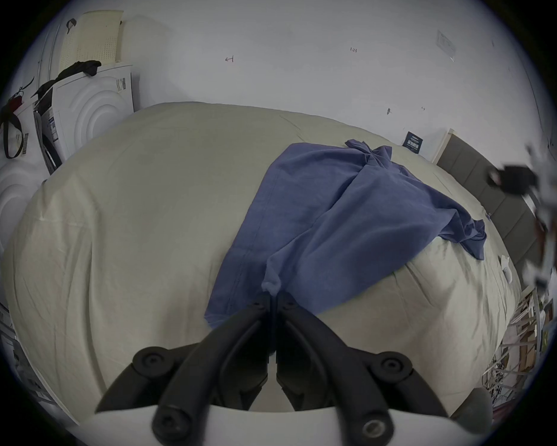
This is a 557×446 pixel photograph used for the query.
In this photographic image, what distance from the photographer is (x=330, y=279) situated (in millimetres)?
145

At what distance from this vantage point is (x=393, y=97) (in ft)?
2.261

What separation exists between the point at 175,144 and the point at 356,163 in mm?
382

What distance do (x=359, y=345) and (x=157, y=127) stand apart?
0.645 metres

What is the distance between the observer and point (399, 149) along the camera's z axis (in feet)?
2.303

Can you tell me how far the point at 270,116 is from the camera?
57.4 cm

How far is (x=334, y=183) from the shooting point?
247mm

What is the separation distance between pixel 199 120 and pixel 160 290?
1.697 ft

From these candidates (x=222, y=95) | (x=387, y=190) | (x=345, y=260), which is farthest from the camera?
(x=222, y=95)

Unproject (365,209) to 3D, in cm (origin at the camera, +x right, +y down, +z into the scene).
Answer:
(11.2, -1.7, 19.9)

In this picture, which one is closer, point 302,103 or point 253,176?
point 253,176

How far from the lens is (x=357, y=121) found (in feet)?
2.747

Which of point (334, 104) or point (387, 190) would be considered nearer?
point (387, 190)

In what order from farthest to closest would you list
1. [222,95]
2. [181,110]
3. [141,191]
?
[222,95]
[181,110]
[141,191]

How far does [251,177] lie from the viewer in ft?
0.797

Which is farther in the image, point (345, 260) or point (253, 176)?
point (253, 176)

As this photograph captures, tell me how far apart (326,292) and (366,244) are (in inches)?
2.80

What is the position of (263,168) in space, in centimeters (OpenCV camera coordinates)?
(-2.4, -8.8, 26.5)

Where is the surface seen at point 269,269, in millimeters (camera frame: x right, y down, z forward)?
(-7, 39, 139)

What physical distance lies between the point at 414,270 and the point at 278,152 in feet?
1.021

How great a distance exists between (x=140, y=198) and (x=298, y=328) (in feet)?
0.793

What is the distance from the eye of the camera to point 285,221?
7.47 inches

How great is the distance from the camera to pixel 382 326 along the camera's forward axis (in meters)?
0.124
